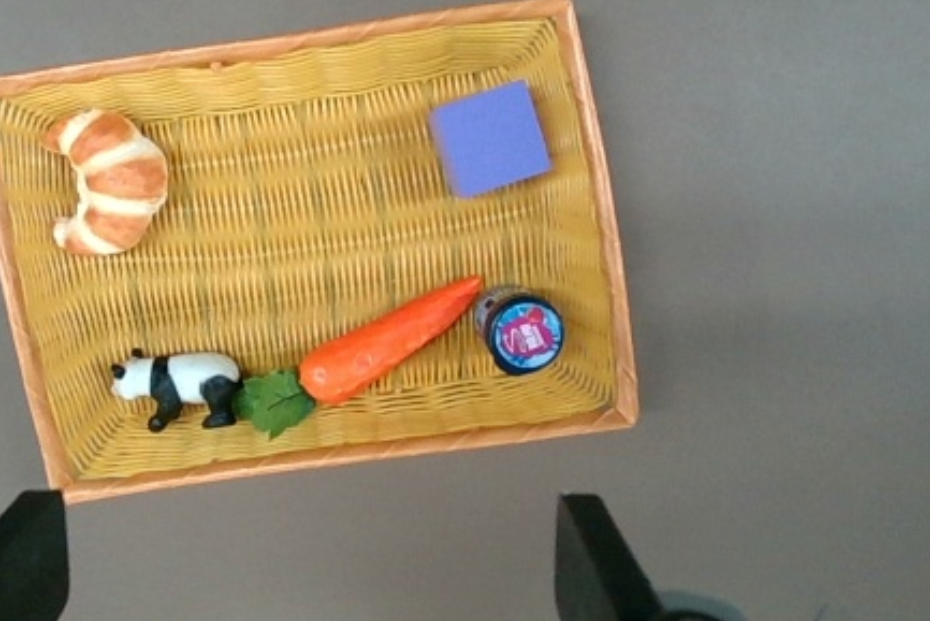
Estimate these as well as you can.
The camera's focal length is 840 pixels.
Input: width of the yellow tray?
Output: 278 mm
Input: What's the span of the yellow tray along its longest direction?
Output: 398 mm
Input: From the camera, how far is the yellow tray?
Output: 596 mm
